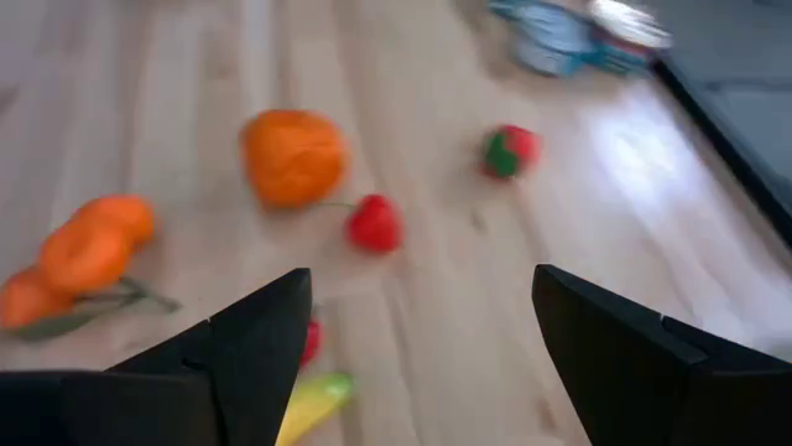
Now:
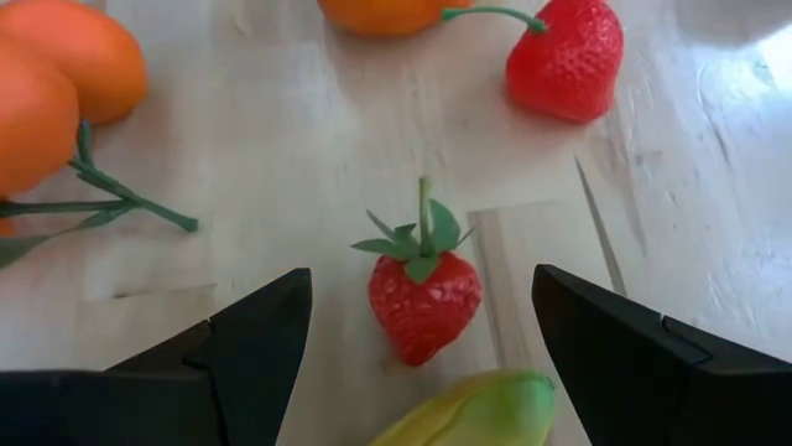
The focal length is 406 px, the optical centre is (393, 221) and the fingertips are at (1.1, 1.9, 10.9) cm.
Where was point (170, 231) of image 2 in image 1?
[162, 310]
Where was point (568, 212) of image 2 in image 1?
[374, 298]
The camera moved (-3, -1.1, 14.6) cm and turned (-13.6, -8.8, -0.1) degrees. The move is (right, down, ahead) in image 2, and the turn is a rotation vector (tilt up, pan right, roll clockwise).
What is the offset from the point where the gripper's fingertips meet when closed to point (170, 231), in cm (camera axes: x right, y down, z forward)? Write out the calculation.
In image 1: (162, 310)
Lens distortion: small
With the camera's turn undone = (162, 310) rotated by (13.6, 8.8, 0.1) degrees = (242, 209)
Shift in x = 242 - 170 = 72 px
Pixels from centre = 242 - 393 = -151 px
Depth = (focal length * move right - pixels from centre * move ahead) / shift = (406 * (-3) - (-151) * 14.6) / 72 = (-1218 - (-2204.6)) / 72 = 986.6 / 72 = 13.7 cm
Right of the camera = (x - centre x) * depth / focal length = (170 - 393) * 13.7 / 406 = -7.5 cm
Down from the camera = (y - centre y) * depth / focal length = (231 - 221) * 13.7 / 406 = 0.3 cm
From the fingertips = (right, down, depth) - fingertips = (-7.5, 0.3, 13.7) - (1.1, 1.9, 10.9) = (-8.6, -1.6, 2.8) cm
If I closed now, would that point be between the fingertips? no
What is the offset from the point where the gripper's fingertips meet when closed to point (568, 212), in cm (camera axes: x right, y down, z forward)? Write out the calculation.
In image 1: (374, 298)
Lens distortion: small
With the camera's turn undone = (374, 298) rotated by (13.6, 8.8, 0.1) degrees = (437, 201)
Shift in x = 437 - 568 = -131 px
Pixels from centre = 437 - 393 = 44 px
Depth = (focal length * move right - pixels from centre * move ahead) / shift = (406 * (-3) - 44 * 14.6) / (-131) = (-1218 - 642.4) / (-131) = -1860.4 / (-131) = 14.2 cm
Right of the camera = (x - centre x) * depth / focal length = (568 - 393) * 14.2 / 406 = 6.1 cm
Down from the camera = (y - centre y) * depth / focal length = (212 - 221) * 14.2 / 406 = -0.3 cm
From the fingertips = (right, down, depth) - fingertips = (6.1, -0.3, 14.2) - (1.1, 1.9, 10.9) = (5.0, -2.2, 3.3) cm
If I closed now, would that point be between the fingertips? no
